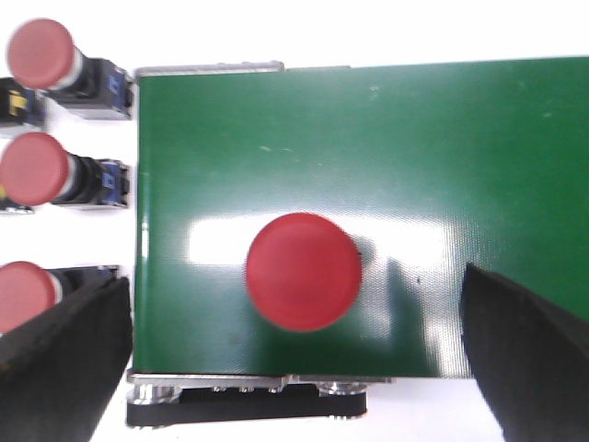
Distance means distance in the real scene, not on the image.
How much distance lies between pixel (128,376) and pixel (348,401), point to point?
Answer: Approx. 11.0 cm
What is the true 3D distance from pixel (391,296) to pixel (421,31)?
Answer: Approx. 17.9 cm
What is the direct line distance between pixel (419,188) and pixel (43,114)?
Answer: Approx. 25.2 cm
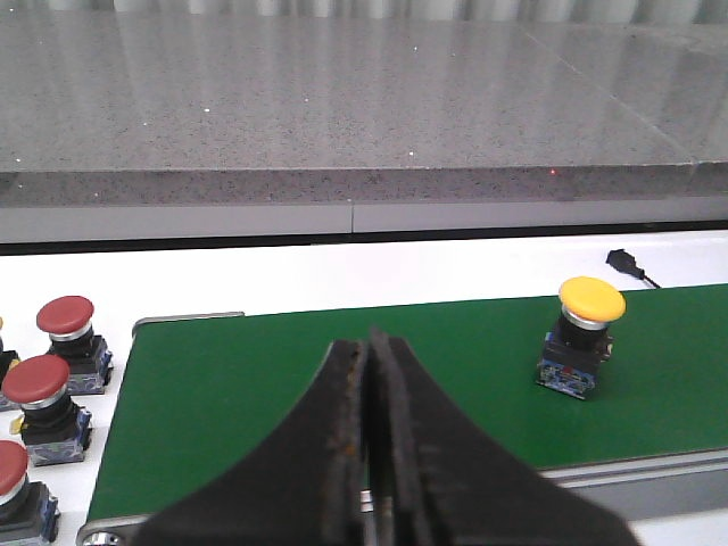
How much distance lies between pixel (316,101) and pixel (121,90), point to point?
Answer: Approx. 24.4 cm
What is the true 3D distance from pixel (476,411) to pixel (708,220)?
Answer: Approx. 49.5 cm
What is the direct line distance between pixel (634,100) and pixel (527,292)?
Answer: Approx. 37.2 cm
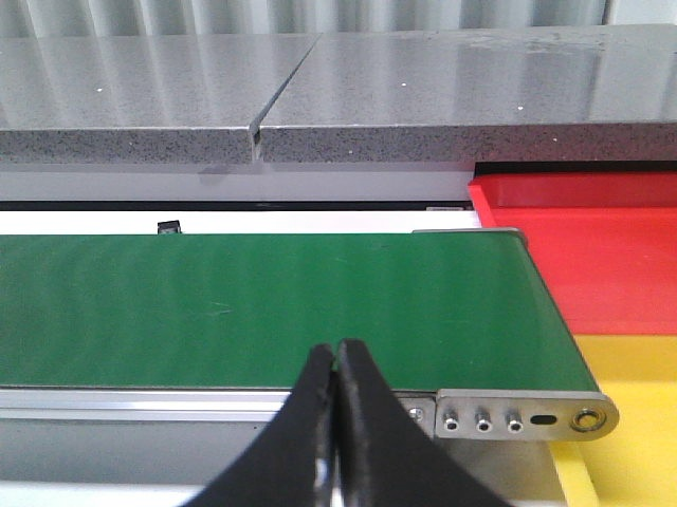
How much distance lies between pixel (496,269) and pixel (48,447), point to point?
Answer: Approx. 27.2 cm
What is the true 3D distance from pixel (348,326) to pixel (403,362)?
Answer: Approx. 4.0 cm
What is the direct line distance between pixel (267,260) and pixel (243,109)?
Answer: Approx. 27.2 cm
